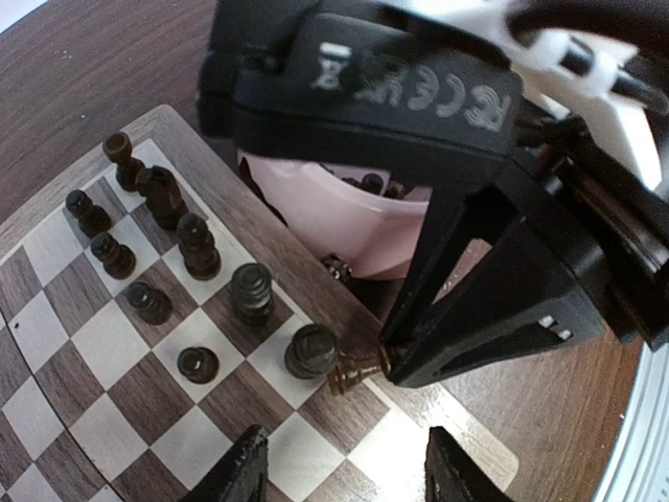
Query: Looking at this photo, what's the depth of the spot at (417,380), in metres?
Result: 0.123 metres
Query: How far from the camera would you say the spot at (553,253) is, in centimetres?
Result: 7.1 centimetres
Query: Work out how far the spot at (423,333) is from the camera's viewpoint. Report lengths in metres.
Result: 0.113 metres
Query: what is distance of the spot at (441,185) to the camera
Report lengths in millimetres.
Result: 57 millimetres
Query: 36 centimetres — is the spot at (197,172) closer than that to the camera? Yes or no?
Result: yes
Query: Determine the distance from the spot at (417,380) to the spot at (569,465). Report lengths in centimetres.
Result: 16.7 centimetres
